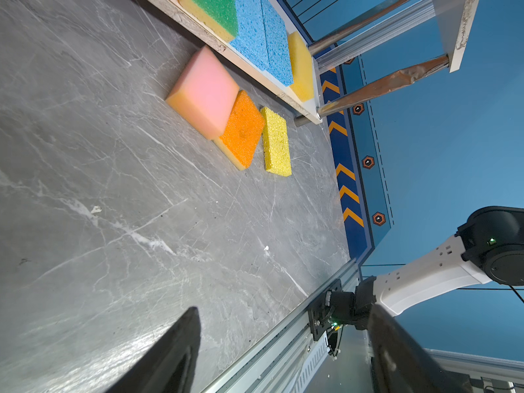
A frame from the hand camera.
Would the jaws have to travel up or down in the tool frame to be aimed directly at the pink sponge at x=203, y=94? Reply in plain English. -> Move up.
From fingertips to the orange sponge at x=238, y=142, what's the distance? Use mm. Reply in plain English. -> I'd put it at 285 mm.
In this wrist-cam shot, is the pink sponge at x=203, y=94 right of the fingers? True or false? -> False.
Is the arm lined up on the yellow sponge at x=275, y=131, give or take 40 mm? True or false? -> True.
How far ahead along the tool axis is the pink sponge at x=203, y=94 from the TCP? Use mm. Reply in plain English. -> The pink sponge at x=203, y=94 is 247 mm ahead.
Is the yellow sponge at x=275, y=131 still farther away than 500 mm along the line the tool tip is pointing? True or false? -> False.
